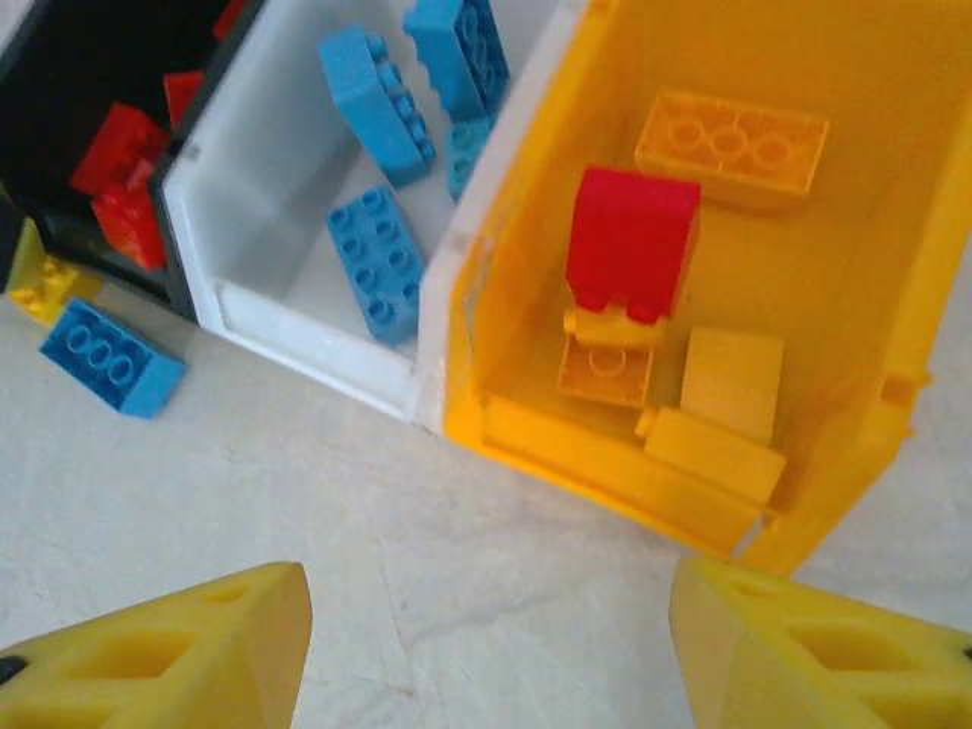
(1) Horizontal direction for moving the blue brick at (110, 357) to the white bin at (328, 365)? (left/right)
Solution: right
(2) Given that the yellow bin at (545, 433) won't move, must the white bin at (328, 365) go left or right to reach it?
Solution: right
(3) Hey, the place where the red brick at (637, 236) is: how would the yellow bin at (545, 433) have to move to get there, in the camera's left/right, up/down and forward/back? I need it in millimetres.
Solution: right: 21 mm / up: 58 mm / back: 35 mm
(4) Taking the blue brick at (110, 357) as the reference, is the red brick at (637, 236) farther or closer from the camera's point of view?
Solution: closer
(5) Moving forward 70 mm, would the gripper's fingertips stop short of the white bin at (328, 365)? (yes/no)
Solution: yes
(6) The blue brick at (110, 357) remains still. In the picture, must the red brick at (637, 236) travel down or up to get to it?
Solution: down
